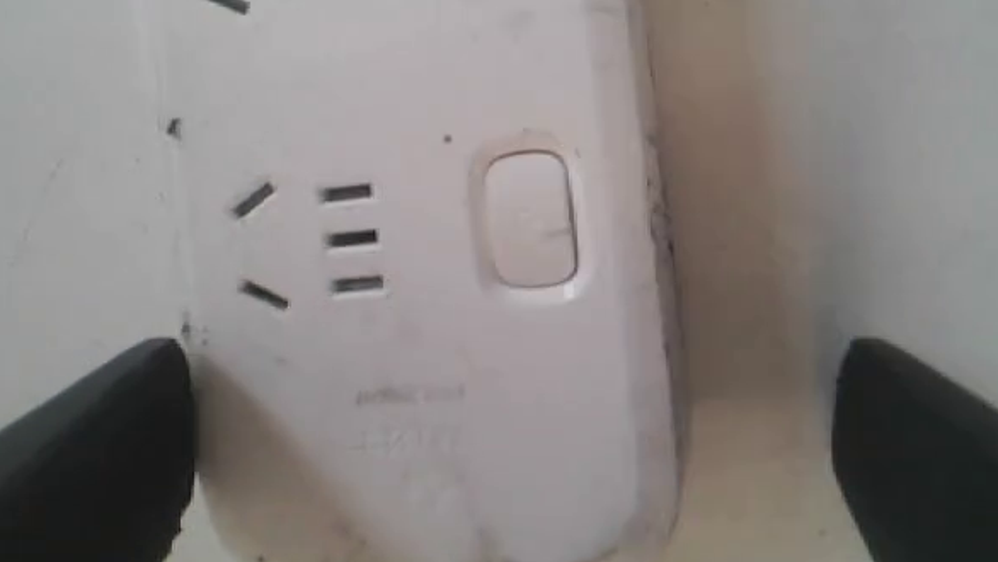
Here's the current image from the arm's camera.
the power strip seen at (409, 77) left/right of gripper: left
